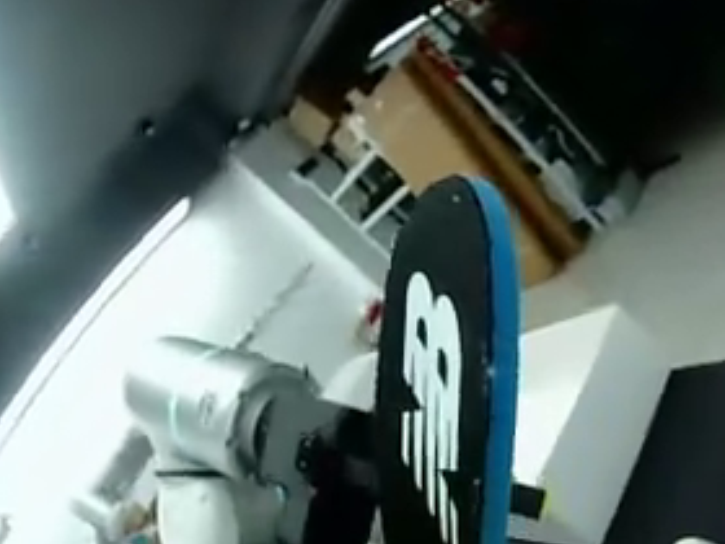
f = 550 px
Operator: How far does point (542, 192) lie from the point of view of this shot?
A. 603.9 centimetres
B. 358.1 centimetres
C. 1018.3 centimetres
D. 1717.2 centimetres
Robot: B. 358.1 centimetres
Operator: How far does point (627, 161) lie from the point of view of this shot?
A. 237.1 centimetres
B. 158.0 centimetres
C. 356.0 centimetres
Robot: C. 356.0 centimetres
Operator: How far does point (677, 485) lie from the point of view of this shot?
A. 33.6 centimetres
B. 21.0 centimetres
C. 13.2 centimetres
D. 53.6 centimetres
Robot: D. 53.6 centimetres
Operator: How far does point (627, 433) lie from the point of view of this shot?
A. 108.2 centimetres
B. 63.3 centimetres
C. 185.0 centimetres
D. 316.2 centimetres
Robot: B. 63.3 centimetres
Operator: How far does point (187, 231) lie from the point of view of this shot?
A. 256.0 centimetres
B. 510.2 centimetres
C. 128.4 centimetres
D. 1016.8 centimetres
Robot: B. 510.2 centimetres
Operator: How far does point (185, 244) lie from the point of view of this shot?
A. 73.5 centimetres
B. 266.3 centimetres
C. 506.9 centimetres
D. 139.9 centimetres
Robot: C. 506.9 centimetres
